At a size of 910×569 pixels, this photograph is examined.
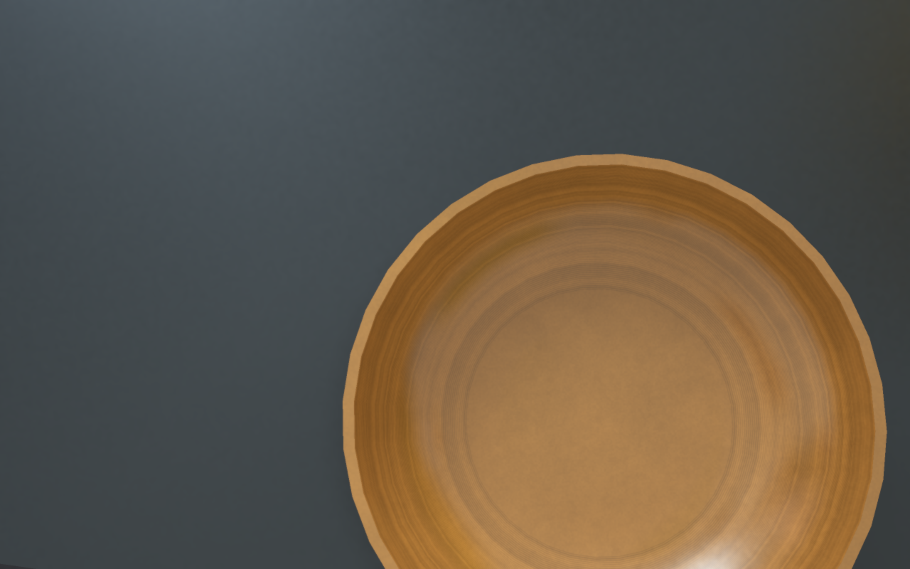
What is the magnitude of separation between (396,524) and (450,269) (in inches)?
2.84

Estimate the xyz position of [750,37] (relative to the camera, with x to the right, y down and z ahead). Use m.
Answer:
(0.093, -0.078, 0.327)

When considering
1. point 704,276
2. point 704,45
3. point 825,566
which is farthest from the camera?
point 704,45

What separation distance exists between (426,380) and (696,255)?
86mm

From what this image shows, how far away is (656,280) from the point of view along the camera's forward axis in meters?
0.31

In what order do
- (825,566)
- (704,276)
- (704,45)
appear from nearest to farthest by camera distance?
(825,566)
(704,276)
(704,45)

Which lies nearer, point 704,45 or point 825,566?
point 825,566

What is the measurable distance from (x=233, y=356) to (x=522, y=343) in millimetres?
86

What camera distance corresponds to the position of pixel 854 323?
0.28 metres

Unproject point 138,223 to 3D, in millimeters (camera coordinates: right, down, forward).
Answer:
(-97, -19, 318)

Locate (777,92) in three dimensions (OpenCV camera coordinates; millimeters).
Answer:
(100, -60, 324)

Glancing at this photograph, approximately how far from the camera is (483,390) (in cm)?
30.5

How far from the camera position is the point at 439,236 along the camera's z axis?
286mm

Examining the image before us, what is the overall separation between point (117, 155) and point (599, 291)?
15.4cm

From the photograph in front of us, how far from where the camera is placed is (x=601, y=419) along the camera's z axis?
0.996 ft

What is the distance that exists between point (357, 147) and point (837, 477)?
0.553ft

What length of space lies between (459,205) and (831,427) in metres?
0.12

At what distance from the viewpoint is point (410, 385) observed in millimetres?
296

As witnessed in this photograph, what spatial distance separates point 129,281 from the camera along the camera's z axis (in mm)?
315

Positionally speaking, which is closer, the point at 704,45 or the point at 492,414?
the point at 492,414

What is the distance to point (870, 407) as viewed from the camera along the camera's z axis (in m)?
0.28

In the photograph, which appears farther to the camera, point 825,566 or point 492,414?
point 492,414

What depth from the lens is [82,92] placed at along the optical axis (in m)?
0.33
